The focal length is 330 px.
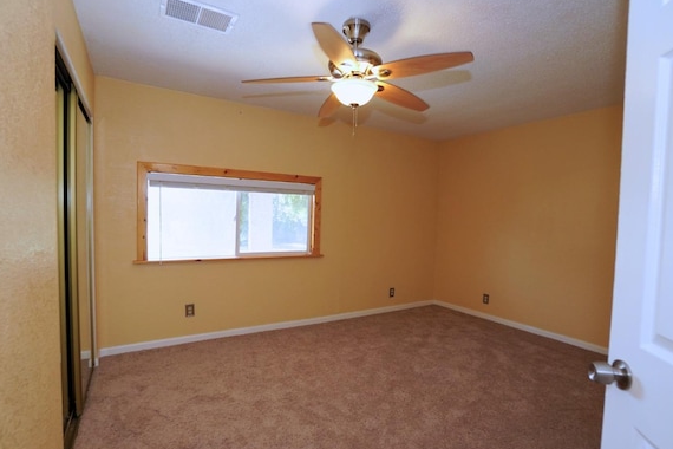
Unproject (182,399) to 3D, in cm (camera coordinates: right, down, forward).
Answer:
(-106, 120, 228)

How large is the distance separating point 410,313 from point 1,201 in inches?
166

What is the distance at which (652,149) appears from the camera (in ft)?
2.28

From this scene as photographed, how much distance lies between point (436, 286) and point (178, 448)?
3.92m

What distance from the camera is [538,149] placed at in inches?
148

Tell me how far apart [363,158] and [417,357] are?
7.91 feet

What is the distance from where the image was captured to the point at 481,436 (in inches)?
77.4

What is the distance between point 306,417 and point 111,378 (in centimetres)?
158

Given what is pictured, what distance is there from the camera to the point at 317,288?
3.96 meters

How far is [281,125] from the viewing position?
12.1ft

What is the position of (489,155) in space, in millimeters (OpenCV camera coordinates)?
(1962, -884, 4263)

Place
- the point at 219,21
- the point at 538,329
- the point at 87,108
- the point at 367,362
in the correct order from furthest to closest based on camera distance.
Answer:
the point at 538,329
the point at 367,362
the point at 87,108
the point at 219,21

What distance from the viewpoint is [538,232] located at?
3756 millimetres

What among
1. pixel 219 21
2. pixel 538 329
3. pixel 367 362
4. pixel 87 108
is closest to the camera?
pixel 219 21

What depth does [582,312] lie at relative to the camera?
3375 millimetres

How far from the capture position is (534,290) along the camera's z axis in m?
3.79

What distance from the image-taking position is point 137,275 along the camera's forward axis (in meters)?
3.07

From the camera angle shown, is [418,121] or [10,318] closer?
[10,318]

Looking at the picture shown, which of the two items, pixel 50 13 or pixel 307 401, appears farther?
pixel 307 401

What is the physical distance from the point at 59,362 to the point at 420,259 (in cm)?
420

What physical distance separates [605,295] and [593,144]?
1489 mm

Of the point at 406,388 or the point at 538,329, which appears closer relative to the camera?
the point at 406,388

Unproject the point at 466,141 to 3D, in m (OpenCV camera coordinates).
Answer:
(1.78, -1.13, 4.54)
